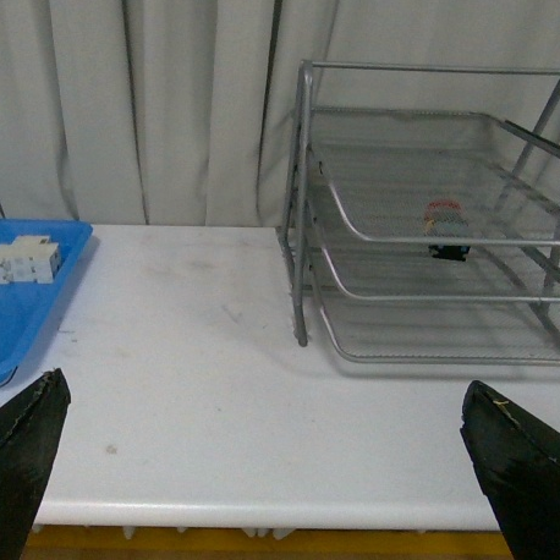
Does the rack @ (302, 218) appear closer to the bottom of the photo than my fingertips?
no
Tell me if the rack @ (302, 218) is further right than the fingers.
yes
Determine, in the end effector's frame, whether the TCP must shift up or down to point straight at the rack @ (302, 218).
down
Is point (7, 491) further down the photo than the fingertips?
yes
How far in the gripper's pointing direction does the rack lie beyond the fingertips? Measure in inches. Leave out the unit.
15.5
